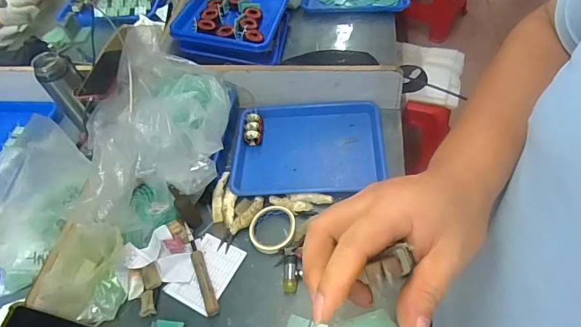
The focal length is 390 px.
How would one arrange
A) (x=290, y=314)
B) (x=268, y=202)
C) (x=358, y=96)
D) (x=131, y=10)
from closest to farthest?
(x=290, y=314) < (x=268, y=202) < (x=358, y=96) < (x=131, y=10)

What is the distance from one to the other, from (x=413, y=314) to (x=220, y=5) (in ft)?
3.29

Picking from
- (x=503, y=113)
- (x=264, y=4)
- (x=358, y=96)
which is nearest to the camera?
(x=503, y=113)

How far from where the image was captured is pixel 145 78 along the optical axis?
0.86 metres

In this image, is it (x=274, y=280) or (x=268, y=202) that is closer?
(x=274, y=280)

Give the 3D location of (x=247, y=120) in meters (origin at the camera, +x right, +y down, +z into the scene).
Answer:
(-0.100, -0.104, 0.929)

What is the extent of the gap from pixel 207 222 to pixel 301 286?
257mm

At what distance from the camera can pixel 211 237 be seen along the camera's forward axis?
80.4cm

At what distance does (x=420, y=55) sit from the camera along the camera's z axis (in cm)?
137.9

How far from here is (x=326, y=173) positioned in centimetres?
85.7

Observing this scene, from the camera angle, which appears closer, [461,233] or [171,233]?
[461,233]

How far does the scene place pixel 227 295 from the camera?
2.398 ft

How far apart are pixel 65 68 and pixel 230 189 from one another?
0.48 metres

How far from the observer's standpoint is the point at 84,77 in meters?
0.97

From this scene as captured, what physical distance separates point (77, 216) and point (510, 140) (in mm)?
667

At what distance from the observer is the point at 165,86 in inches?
35.00

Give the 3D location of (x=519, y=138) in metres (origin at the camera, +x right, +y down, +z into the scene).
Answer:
(0.182, -0.020, 0.300)

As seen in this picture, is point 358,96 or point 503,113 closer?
point 503,113

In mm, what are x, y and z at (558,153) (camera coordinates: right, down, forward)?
(172, -6, 243)

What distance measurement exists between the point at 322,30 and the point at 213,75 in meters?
0.46

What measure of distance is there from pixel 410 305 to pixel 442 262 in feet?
0.11

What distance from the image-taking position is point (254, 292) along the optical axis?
0.73 metres

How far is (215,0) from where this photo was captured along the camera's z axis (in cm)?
107.0
